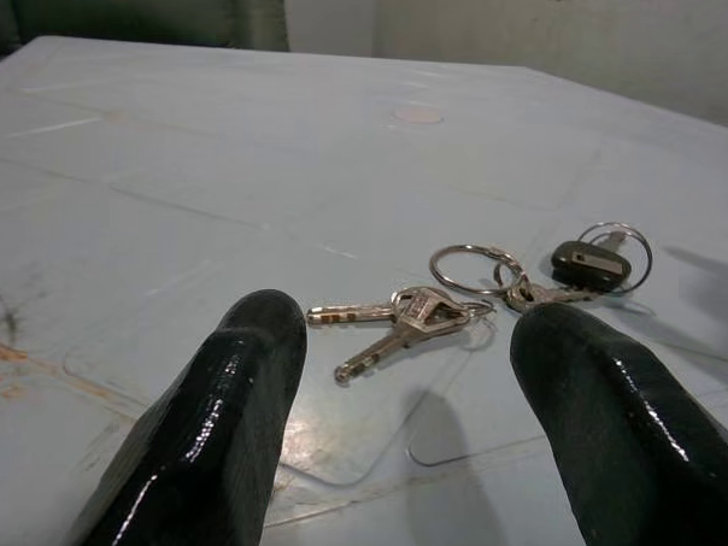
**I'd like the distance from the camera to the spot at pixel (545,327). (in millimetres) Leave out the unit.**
93

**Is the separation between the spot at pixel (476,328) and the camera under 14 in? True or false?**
true

